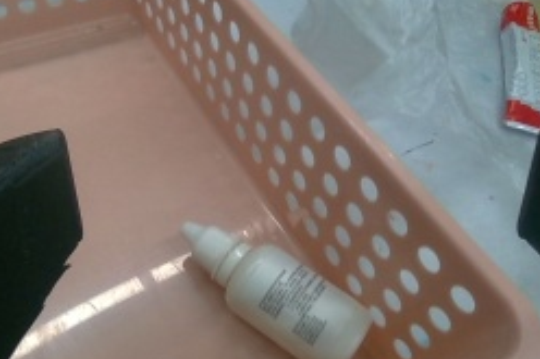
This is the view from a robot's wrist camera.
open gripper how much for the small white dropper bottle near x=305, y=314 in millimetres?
29
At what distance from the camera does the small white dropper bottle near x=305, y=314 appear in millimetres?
169
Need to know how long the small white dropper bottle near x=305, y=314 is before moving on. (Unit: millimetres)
83
